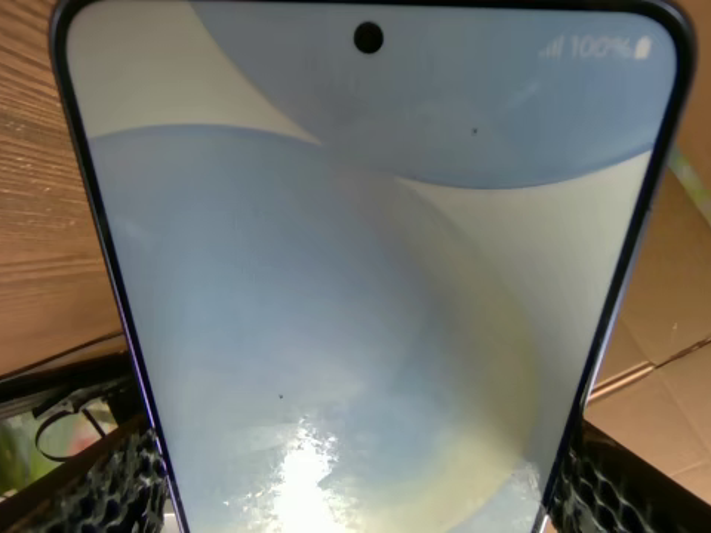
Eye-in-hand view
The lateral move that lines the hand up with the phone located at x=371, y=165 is 0.1 centimeters to the right.
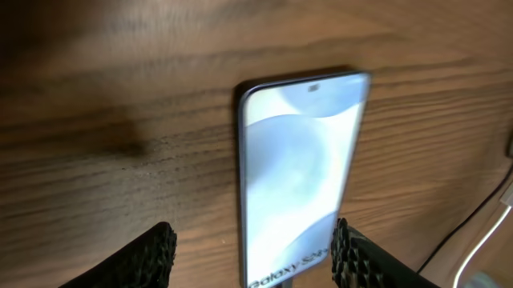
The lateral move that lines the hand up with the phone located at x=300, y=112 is 2.2 centimeters to the right.
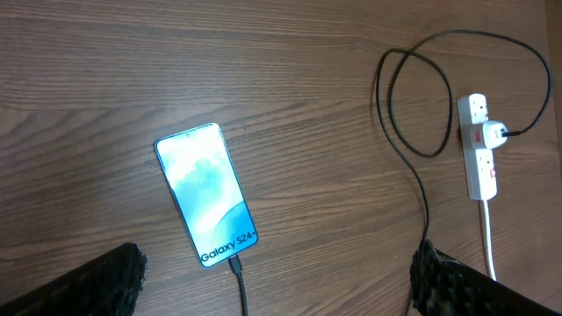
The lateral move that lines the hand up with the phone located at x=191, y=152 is 10.2 centimeters to the left.
